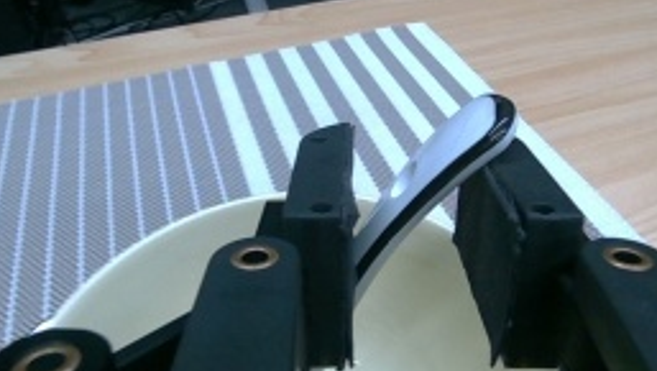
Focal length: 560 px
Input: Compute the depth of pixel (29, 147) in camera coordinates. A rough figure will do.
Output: 0.30 m
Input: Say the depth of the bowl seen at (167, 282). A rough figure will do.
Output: 0.16 m
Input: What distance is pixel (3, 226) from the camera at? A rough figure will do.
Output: 0.26 m
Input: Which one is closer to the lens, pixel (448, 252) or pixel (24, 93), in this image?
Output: pixel (448, 252)
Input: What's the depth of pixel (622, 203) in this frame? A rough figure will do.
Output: 0.25 m
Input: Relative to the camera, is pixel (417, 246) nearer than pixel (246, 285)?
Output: nope
